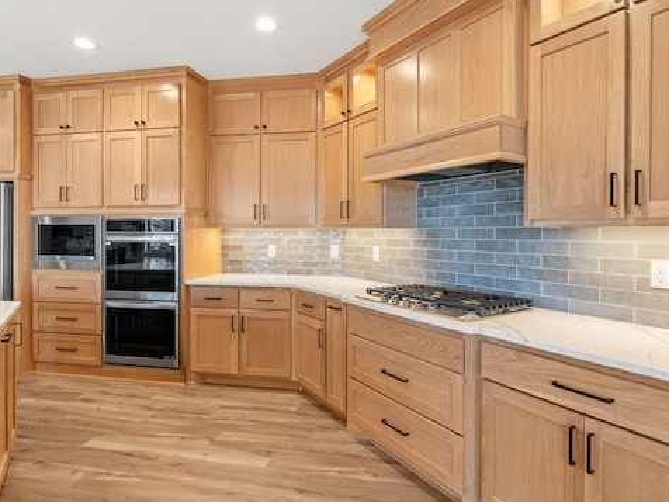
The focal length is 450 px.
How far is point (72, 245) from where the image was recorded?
3.93 meters

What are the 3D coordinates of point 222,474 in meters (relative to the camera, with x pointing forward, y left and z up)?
(2.43, 0.58, -1.17)

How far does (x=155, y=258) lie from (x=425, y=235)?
2217 mm

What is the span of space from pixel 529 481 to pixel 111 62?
12.8ft

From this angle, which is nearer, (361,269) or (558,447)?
(558,447)

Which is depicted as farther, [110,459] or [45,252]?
[45,252]

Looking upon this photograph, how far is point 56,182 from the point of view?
396cm

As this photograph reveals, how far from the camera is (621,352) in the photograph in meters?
1.48

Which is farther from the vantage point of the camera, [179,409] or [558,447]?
[179,409]

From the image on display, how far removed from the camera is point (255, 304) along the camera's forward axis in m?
3.60

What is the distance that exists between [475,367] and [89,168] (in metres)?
3.57

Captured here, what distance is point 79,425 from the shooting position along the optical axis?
3.05 m

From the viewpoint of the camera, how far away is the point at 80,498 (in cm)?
224

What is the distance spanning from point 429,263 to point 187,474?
1.91 meters

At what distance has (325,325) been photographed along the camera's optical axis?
3.13 meters

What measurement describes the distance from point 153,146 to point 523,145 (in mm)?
2984

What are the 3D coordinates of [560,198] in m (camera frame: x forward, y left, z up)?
(1.87, -0.96, 0.22)

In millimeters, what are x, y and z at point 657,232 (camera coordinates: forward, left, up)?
(1832, -1355, 78)

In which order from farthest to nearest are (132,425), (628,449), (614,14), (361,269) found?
(361,269) → (132,425) → (614,14) → (628,449)

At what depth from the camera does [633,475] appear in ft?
4.56

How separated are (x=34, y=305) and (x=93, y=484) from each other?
225 cm

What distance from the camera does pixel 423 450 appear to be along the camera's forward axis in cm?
219

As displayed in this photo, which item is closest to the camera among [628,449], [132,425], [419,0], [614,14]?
[628,449]
